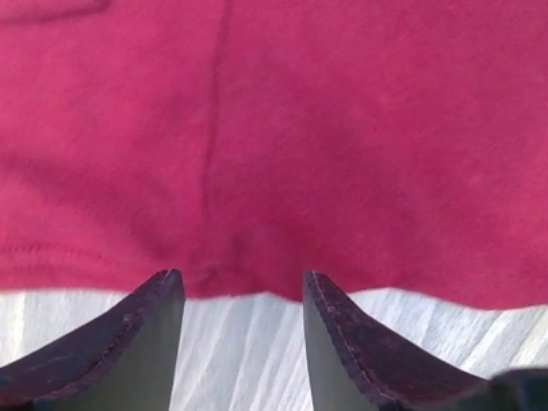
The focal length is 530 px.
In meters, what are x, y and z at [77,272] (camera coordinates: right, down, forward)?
(-0.070, 0.024, 0.186)

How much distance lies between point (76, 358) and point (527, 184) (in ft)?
0.432

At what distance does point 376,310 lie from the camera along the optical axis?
0.590ft

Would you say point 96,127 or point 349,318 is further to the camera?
point 96,127

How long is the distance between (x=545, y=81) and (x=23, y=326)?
199mm

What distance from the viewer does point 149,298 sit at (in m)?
0.118

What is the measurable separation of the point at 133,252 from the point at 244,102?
0.065 metres

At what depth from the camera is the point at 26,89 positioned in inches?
6.49

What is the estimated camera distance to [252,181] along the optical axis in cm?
16.6

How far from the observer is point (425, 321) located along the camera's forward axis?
179 millimetres

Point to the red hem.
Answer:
(191, 276)

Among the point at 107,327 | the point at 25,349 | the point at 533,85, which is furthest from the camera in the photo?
the point at 25,349

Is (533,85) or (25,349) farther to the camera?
(25,349)

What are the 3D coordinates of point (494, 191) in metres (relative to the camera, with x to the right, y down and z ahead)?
(0.065, -0.004, 0.158)

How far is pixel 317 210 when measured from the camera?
0.167m

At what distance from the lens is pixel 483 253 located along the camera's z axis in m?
0.164

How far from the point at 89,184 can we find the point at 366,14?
10.0 cm

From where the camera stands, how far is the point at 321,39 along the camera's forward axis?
148mm
